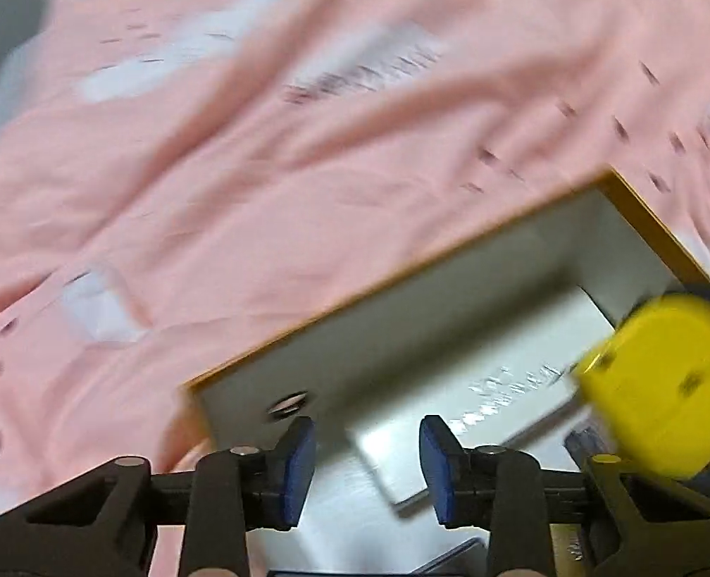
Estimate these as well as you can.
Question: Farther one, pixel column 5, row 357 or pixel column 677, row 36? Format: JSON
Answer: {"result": "pixel column 677, row 36"}

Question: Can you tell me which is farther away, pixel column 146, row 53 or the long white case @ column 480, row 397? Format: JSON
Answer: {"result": "pixel column 146, row 53"}

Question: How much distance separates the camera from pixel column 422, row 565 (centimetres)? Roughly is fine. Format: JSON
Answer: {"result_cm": 26}

